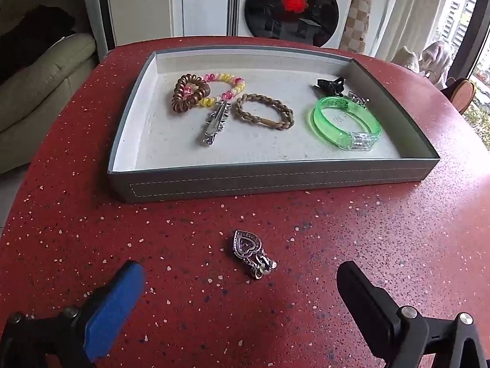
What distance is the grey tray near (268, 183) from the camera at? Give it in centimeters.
About 15.9 centimeters

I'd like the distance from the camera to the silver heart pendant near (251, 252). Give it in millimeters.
About 144 millimeters

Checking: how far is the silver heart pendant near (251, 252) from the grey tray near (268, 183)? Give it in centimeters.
About 4.9 centimeters

